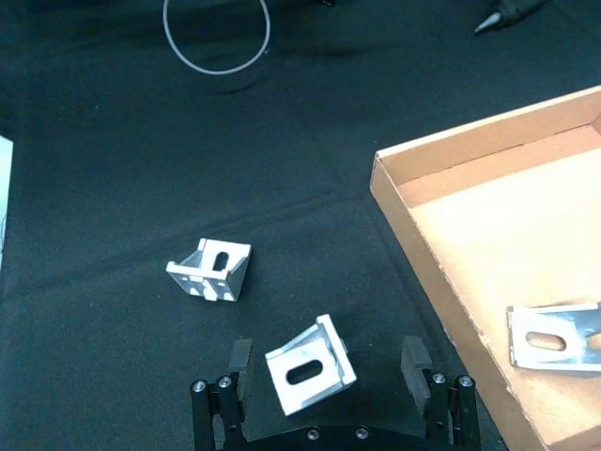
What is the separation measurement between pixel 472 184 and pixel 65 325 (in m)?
0.30

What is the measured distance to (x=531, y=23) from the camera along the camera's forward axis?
371mm

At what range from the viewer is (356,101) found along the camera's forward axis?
1.064 feet

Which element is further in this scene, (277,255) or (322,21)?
(322,21)

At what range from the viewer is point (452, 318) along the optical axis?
0.21 m

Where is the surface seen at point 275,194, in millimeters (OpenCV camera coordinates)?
(-18, -23, 279)

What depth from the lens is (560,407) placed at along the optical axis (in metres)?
0.20

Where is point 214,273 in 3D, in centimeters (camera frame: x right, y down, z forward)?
(-4.7, 2.7, 20.6)

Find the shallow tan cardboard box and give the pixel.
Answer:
(451, 310)

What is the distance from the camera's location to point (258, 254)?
0.839 feet

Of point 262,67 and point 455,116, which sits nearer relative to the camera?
point 455,116

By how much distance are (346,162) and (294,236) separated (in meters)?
0.08

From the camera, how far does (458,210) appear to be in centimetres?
26.5

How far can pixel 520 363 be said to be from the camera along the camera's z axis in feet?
0.69

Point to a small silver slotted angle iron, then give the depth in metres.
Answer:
(310,378), 0.215 metres

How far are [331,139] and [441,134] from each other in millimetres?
88

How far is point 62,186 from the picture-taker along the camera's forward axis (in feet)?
0.95

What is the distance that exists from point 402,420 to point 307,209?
0.484 feet

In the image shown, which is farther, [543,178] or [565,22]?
[565,22]
